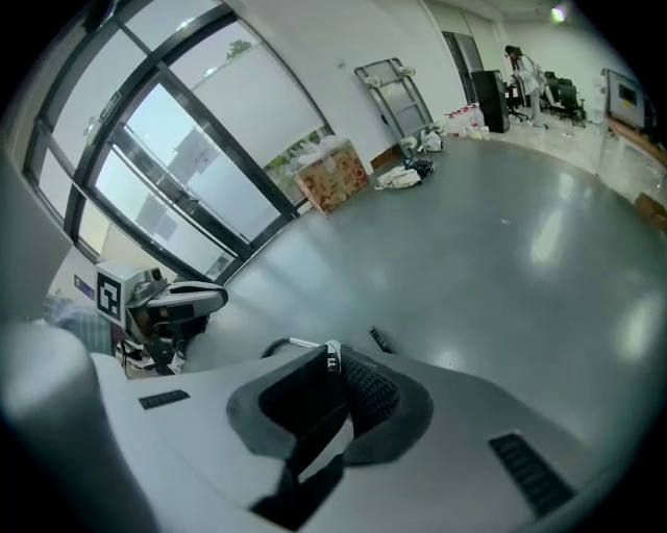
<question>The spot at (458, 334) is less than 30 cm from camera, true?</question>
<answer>No</answer>
